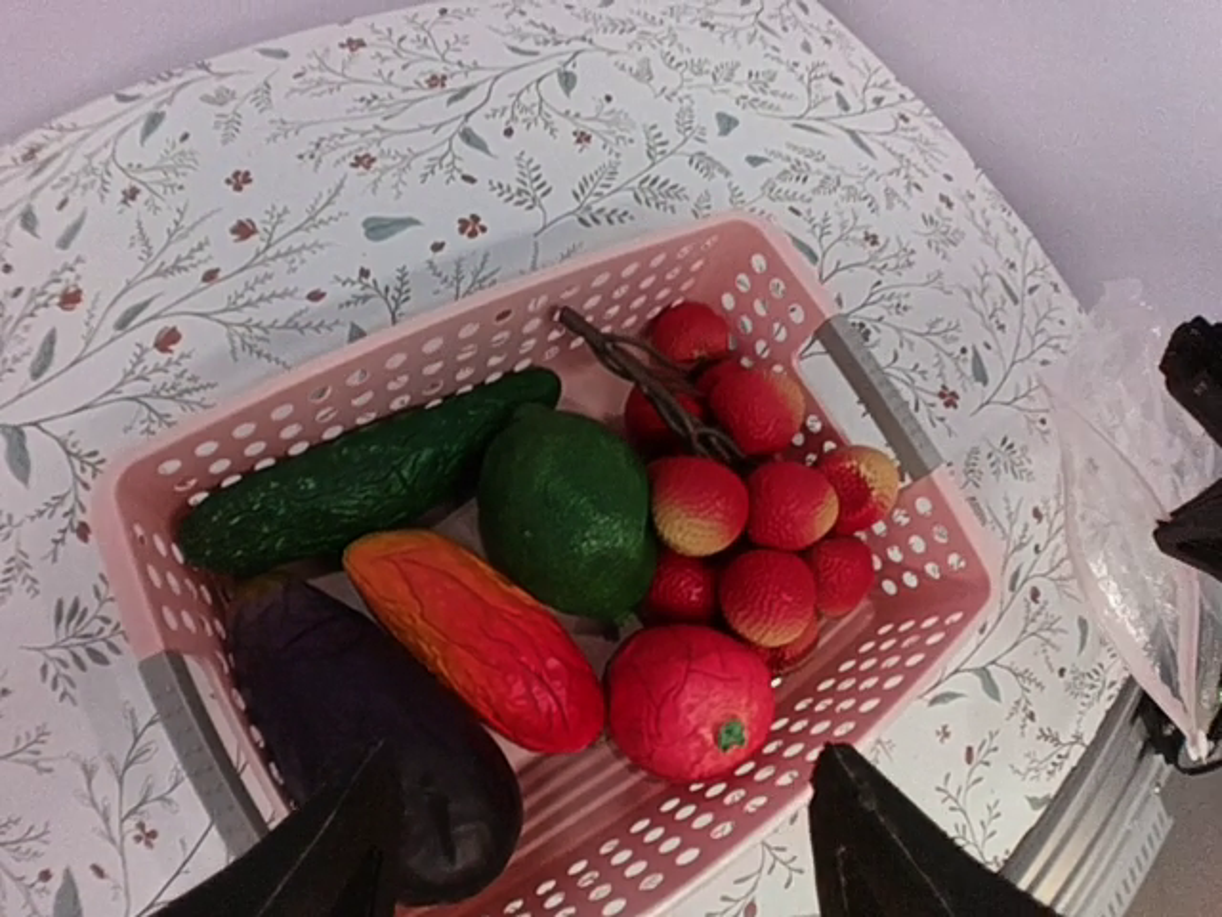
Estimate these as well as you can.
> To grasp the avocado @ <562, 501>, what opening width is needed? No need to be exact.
Roughly 0.06 meters
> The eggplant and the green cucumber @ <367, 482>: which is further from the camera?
The green cucumber
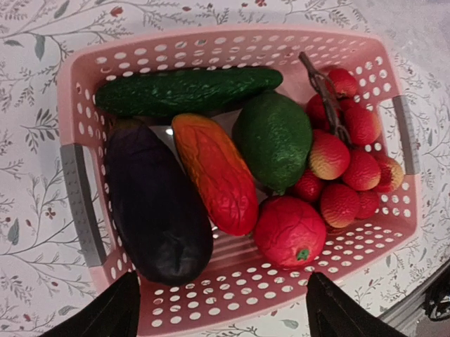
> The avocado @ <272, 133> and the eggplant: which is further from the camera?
The avocado
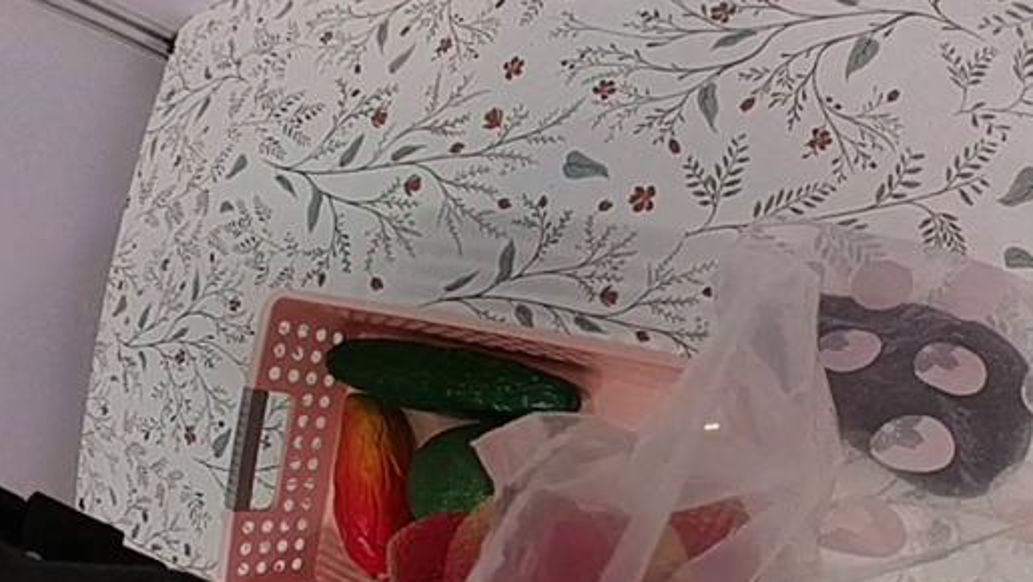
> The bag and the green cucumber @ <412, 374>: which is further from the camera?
The green cucumber
